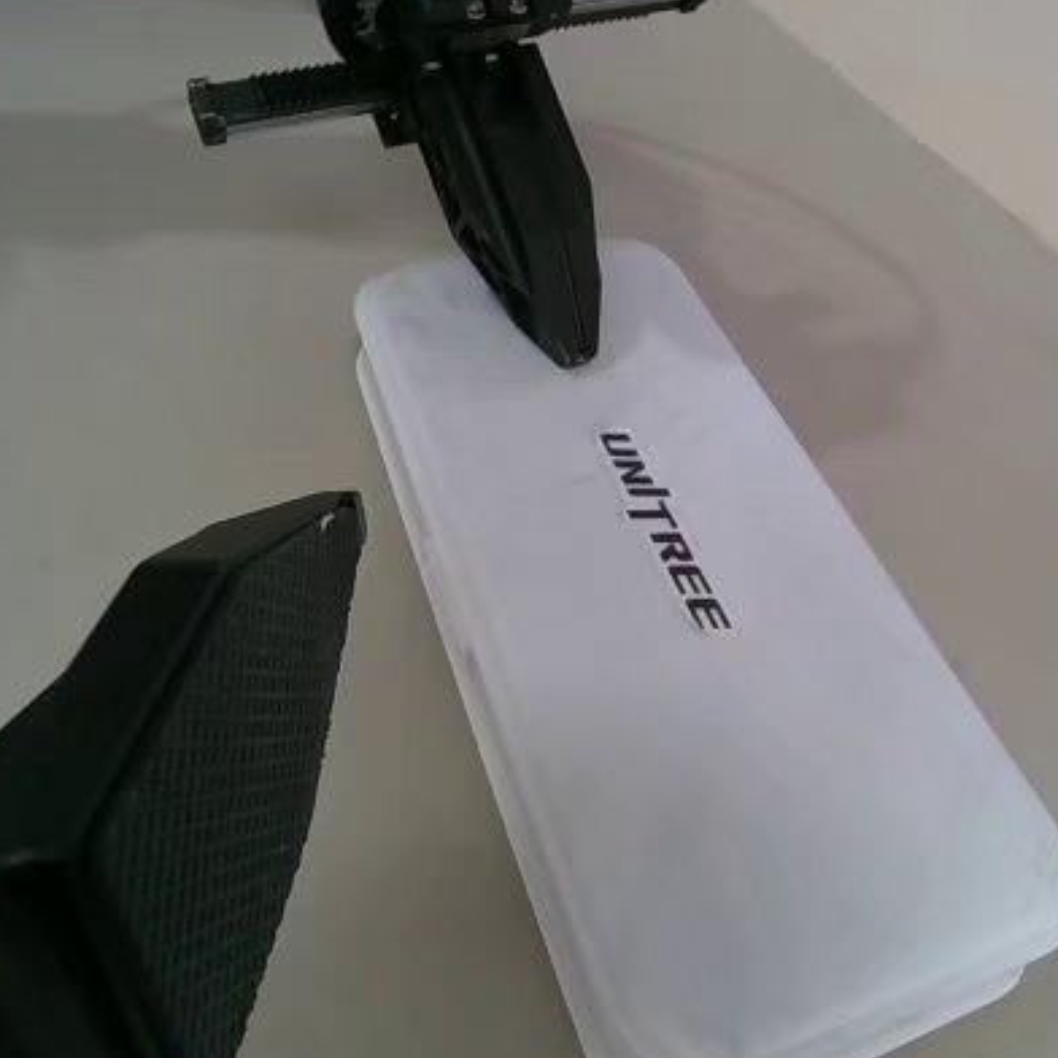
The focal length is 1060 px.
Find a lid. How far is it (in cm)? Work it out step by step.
Position in the image: (608, 605)
Edges: (473, 724), (889, 580)
Apparent size = sqrt((889 - 473)^2 + (724 - 580)^2) = 440 px
Actual size ≈ 8.9 cm
Distance = focal length * actual size / apparent size = 1060 * 8.9 / 440 = 21.4 cm
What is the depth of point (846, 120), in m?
0.418
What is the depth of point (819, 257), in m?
0.344
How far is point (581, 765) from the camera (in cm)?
18.2
